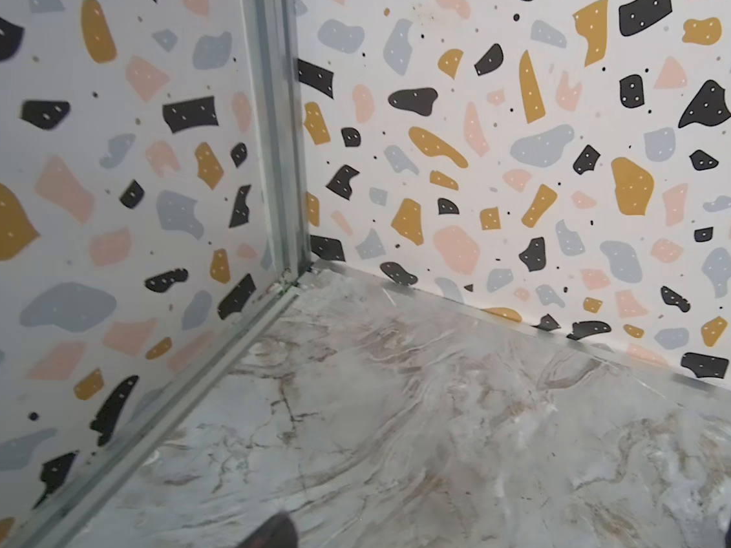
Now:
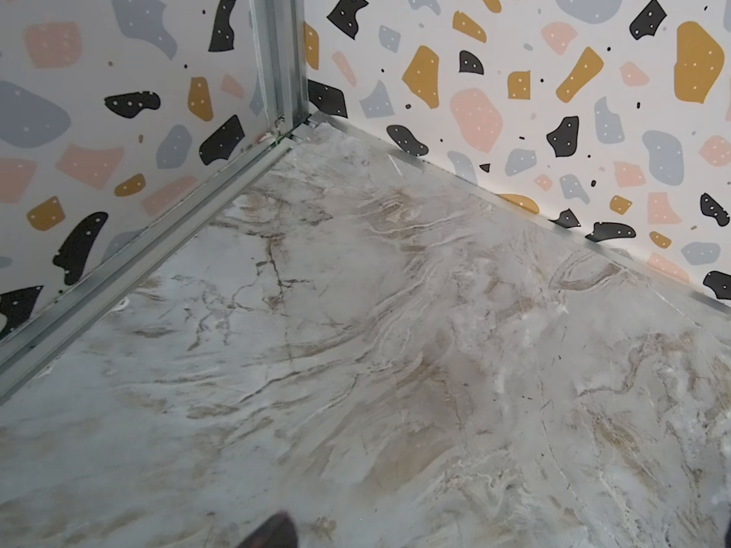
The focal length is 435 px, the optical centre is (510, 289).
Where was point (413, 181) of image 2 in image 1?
[406, 308]
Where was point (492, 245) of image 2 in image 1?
[481, 356]
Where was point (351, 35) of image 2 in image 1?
[346, 197]
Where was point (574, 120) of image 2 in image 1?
[540, 240]
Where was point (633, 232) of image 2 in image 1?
[608, 327]
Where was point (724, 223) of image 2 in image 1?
[686, 309]
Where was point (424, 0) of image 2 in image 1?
[405, 165]
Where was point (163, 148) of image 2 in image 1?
[188, 312]
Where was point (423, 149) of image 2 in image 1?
[413, 279]
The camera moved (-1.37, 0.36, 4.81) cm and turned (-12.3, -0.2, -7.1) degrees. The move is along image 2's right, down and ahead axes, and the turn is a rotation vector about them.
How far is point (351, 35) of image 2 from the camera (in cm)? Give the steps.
In image 1: (346, 197)
Lens distortion: small, but non-square pixels can throw off triangulation
Estimated depth ≈ 42.4 cm
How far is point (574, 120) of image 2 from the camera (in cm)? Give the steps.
In image 1: (540, 240)
Lens distortion: small, but non-square pixels can throw off triangulation
Estimated depth ≈ 42.3 cm
